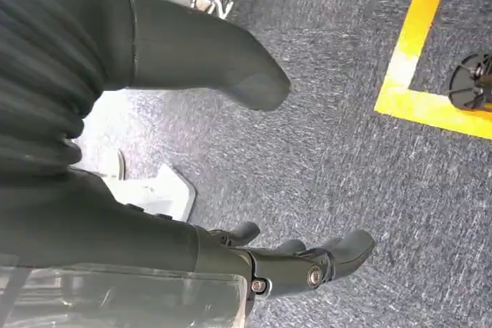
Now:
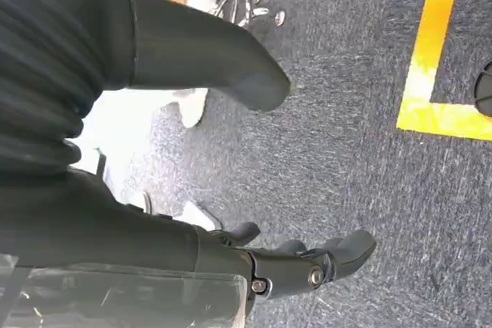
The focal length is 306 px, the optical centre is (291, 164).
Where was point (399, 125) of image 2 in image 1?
[377, 108]
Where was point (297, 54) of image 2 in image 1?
[286, 25]
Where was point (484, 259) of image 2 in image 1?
[437, 240]
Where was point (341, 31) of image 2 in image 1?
[332, 7]
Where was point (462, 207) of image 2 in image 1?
[425, 191]
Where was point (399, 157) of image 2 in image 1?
[373, 139]
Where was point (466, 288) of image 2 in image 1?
[418, 265]
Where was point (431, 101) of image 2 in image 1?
[410, 88]
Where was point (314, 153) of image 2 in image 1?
[293, 127]
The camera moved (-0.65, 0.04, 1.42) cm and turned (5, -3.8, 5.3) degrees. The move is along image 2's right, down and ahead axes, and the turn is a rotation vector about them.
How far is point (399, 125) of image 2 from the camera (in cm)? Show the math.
Same point in image 1: (377, 108)
Lens distortion: small
Without the rotation = (377, 108) rotated by (-5, 3.8, -5.3) degrees = (394, 126)
Disparity in x = 394 − 399 = -5 px, too small to triangulate
Depth by eye ≈ 59.4 cm
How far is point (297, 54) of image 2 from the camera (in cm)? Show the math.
Same point in image 1: (286, 25)
Lens distortion: small
Without the rotation = (286, 25) rotated by (-5, 3.8, -5.3) degrees = (295, 56)
Disparity in x = 295 − 297 = -2 px, too small to triangulate
Depth by eye ≈ 82.0 cm
